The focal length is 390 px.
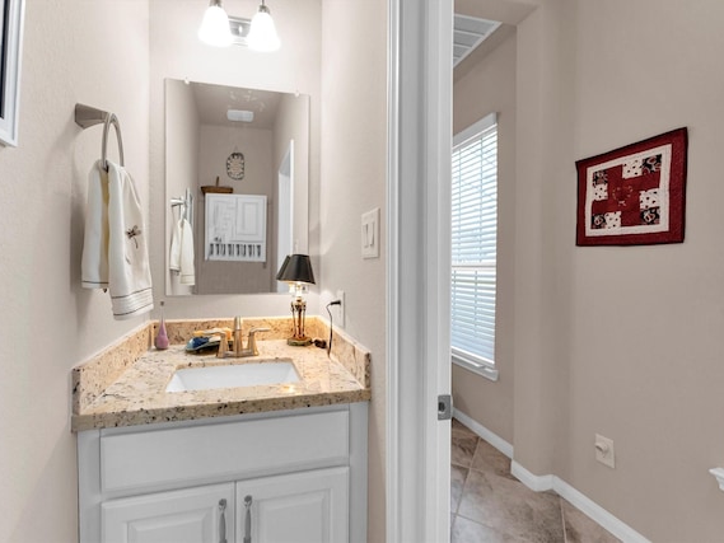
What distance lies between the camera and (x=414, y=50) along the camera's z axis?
95 cm

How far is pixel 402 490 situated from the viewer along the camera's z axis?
3.23ft

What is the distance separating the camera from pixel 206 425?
43.5 inches

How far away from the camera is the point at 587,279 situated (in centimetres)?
205

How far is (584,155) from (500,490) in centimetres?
184

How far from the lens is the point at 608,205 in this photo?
1.93m

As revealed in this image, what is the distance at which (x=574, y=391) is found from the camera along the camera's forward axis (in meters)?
2.12

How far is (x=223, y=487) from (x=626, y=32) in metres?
2.48

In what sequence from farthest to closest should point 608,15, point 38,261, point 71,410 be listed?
1. point 608,15
2. point 71,410
3. point 38,261

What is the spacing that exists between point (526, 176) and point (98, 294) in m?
2.13

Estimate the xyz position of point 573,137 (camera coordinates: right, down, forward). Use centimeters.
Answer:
(112, -71, 214)

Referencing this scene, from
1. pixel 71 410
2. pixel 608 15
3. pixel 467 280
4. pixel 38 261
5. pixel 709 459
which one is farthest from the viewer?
pixel 467 280

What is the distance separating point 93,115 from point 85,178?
6.8 inches

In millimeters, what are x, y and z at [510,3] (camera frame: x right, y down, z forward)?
(786, -1423, 2115)

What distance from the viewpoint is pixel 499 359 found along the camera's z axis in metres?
2.67

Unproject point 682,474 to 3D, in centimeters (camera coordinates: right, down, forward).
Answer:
(128, 81, 161)

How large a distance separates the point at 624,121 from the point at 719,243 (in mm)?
708

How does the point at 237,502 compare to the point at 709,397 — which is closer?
the point at 237,502

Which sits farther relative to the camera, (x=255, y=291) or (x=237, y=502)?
(x=255, y=291)

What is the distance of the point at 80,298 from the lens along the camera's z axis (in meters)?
1.00

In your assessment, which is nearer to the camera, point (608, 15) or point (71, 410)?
point (71, 410)

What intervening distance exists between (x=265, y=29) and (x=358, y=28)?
2.02 feet

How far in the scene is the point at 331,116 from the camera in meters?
1.73
